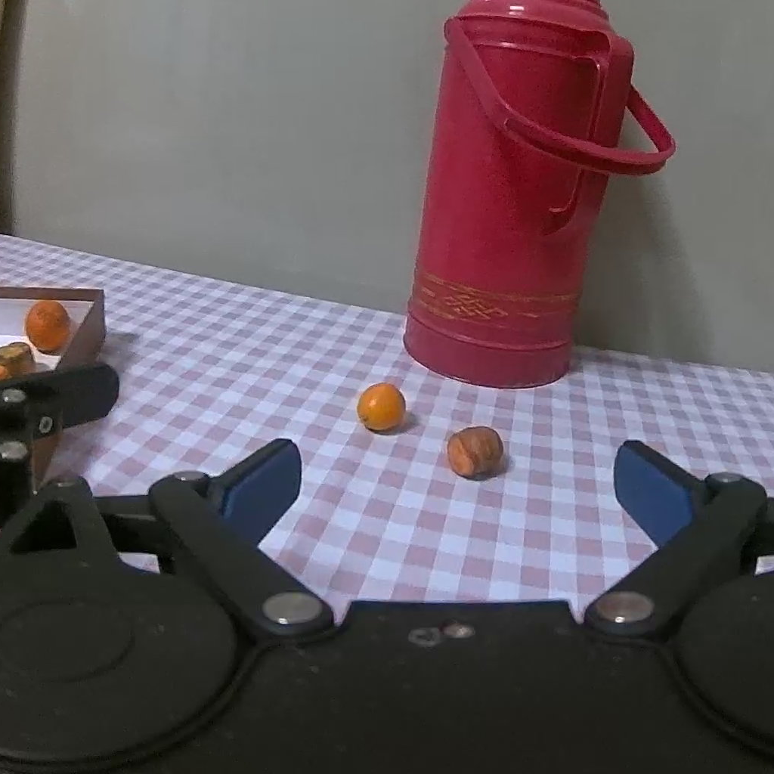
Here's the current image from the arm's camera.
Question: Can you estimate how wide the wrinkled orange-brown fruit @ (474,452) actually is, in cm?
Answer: Something like 3.6 centimeters.

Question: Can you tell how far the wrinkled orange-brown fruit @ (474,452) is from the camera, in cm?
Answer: Depth: 32.9 centimeters.

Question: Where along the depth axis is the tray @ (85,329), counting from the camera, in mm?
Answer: About 351 millimeters from the camera.

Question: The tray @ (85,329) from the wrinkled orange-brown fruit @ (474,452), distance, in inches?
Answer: Around 11.7 inches, point to point.

